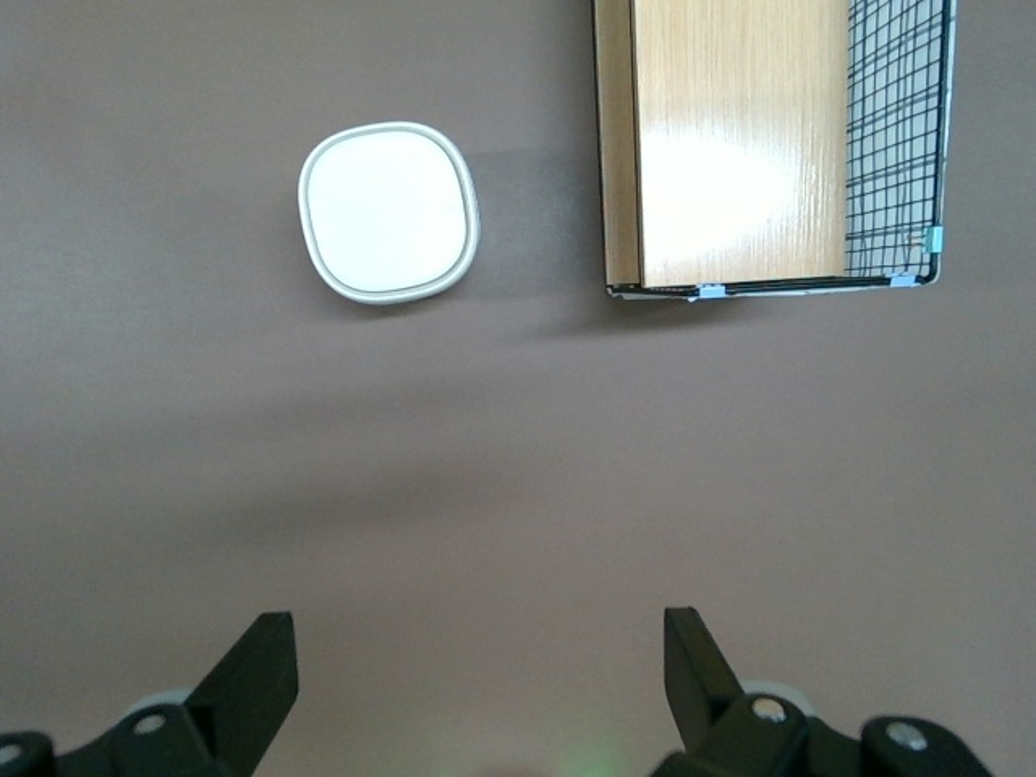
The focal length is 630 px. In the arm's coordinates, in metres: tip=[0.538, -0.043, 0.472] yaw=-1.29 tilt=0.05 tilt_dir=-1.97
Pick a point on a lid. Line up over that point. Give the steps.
Lid: at (386, 193)
Spot straight below the gripper: (498, 367)
Error right in the picture ≈ -0.080 m
Error up in the picture ≈ 0.150 m
Picture right, in the arm's axes = (cos(yaw), sin(yaw)) = (cos(-1.29), sin(-1.29)) = (0.277, -0.961)
Picture up, in the arm's axes = (-sin(yaw), cos(yaw)) = (0.961, 0.277)
Move = error right · picture right + error up · picture up = -0.080 · (0.277, -0.961) + 0.150 · (0.961, 0.277) = (0.122, 0.118) m
New position = tip + move = (0.538, -0.043) + (0.122, 0.118) = (0.660, 0.075) m
Distance to move = √(0.122² + 0.118²) = 0.170 m
Already lined up (within 0.02 m)? 0.170 ≥ 0.02, so no
